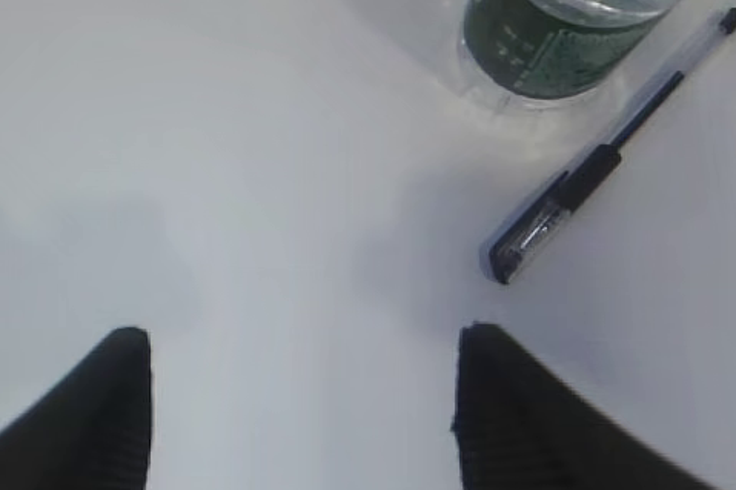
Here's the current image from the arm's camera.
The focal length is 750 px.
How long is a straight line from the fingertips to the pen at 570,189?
Around 0.202 meters, I'd say.

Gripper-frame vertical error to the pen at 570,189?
It's 0.035 meters down in the gripper's frame.

